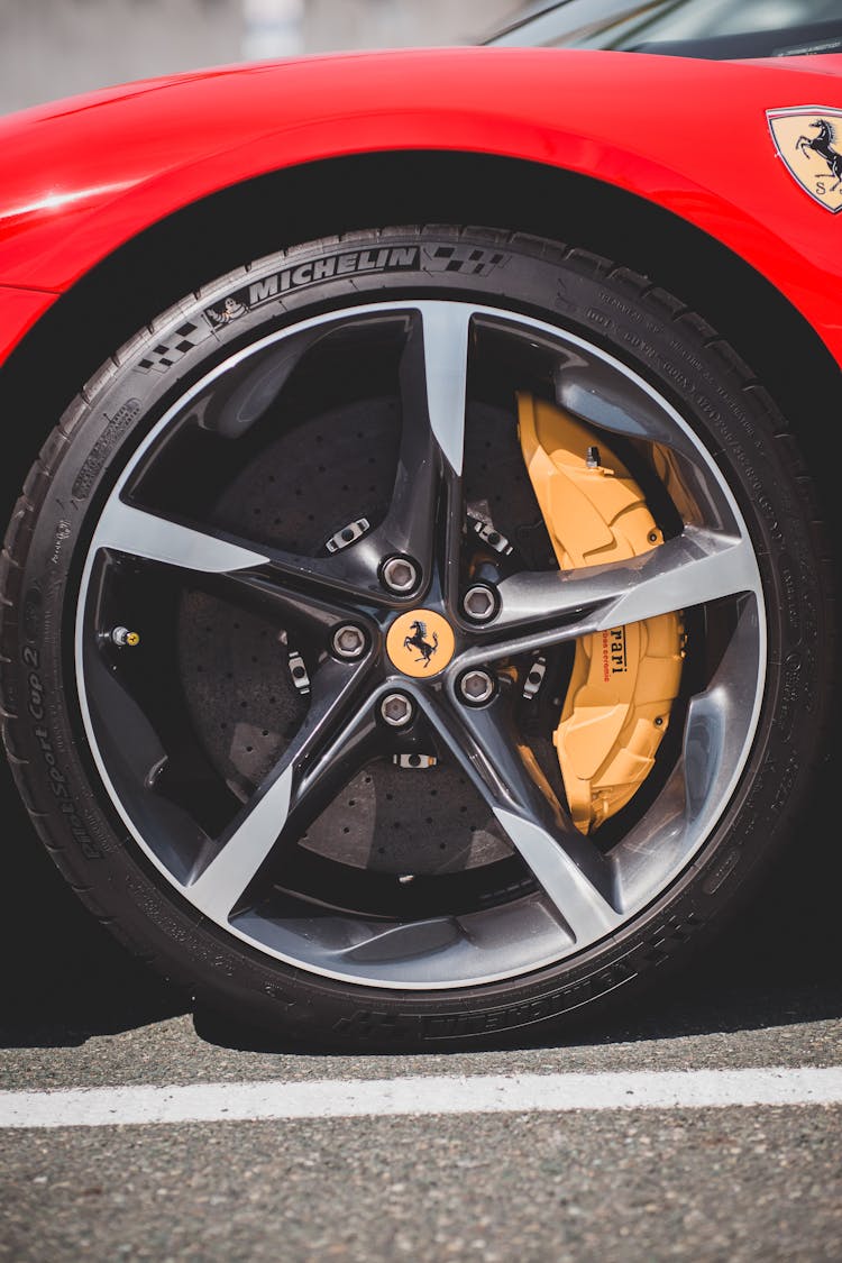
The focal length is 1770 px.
Input: Is the camera more than 1 metre away from the drilled brake rotor? True or false?
Output: True
Input: Please tell me the depth of the yellow brake caliper as seen from the camera. (Unit: metres) Number only.
Output: 1.44
Input: How far does the camera sit from point (322,778) in metres? Number only.
Output: 1.39
Input: Is the gap between the camera and the dark gray wheel spoke at pixel (620,592) smaller than 2.6 metres? True or false?
Output: True
Input: how far is the dark gray wheel spoke at pixel (620,592) from the five-spoke rim at pixel (439,698) in real life
(Unit: metres) Number only.
Output: 0.17
